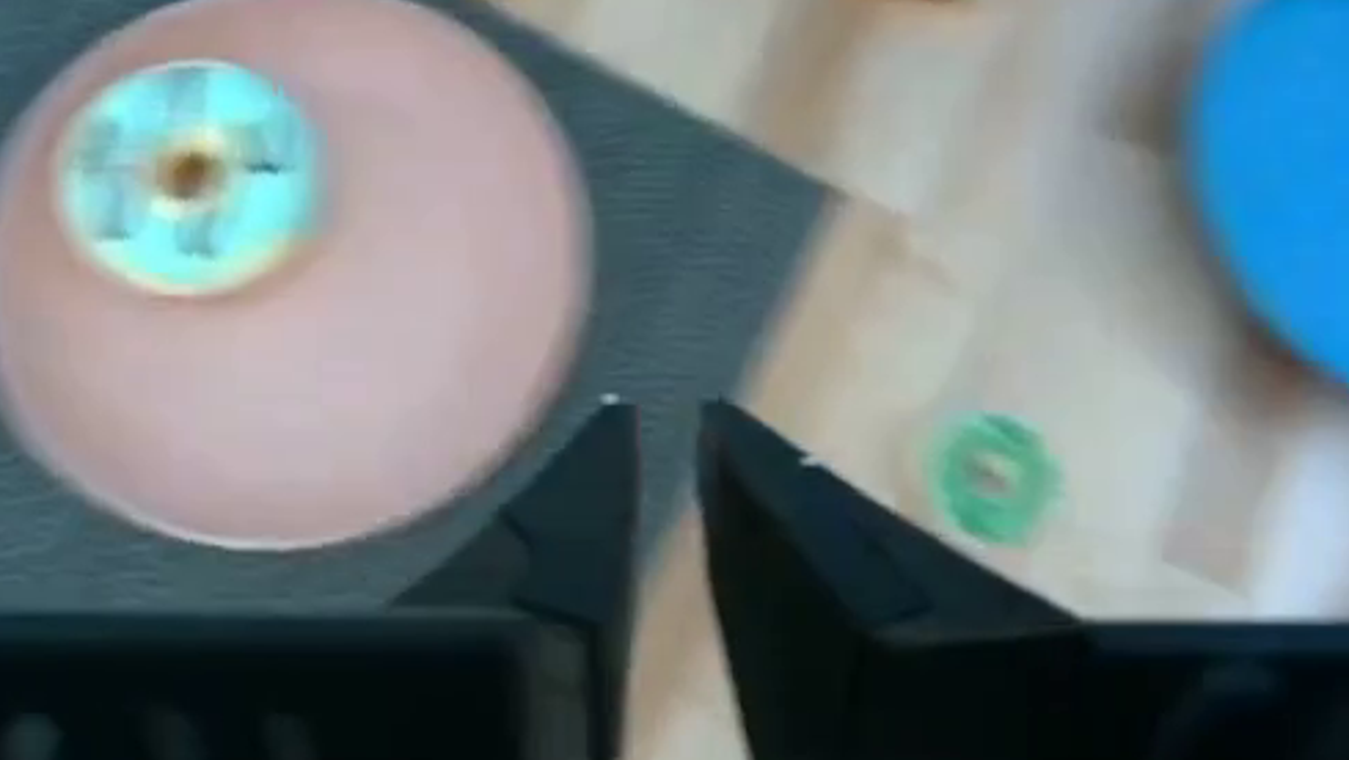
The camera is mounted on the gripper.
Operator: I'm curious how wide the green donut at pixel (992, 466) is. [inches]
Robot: about 1.7 in
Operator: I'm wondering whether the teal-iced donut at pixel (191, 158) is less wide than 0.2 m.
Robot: yes
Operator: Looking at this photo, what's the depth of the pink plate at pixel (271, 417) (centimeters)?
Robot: about 30.3 cm
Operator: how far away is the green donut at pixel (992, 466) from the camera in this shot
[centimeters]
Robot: about 31.3 cm
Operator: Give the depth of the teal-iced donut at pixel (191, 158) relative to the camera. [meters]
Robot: about 0.292 m
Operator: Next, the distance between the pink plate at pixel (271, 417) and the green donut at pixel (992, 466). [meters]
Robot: about 0.251 m
